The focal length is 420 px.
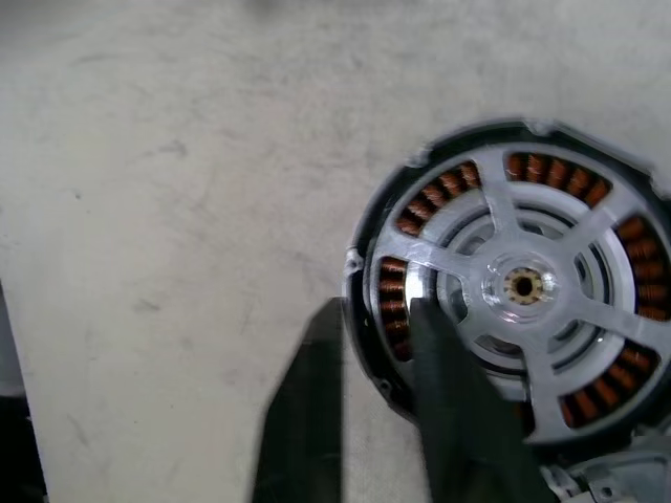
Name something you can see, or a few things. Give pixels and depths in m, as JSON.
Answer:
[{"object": "motor housing", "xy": [545, 169], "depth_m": 0.100}, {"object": "spoked rotor", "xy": [521, 284], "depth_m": 0.097}]

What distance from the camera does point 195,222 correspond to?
0.550ft

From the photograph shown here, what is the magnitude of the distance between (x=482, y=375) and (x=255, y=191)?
0.118 meters

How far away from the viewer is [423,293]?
10.0 centimetres

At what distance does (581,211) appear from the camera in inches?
3.80

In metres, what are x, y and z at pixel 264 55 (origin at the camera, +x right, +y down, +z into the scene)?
(-0.029, -0.086, 0.178)

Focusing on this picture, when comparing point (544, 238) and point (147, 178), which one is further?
point (147, 178)

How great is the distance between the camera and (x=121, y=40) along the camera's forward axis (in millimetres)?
193

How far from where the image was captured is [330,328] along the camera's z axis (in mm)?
89

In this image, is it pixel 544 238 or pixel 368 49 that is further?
pixel 368 49

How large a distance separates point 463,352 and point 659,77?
131mm

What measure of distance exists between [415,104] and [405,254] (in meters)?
0.085

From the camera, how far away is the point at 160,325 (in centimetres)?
16.2

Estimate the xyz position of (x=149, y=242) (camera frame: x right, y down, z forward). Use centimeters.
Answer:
(-7.5, -0.4, 17.0)

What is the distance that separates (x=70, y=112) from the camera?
0.191m

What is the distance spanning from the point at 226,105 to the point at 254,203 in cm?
4.8

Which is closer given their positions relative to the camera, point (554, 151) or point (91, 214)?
point (554, 151)

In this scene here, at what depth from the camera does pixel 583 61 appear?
14.3 cm
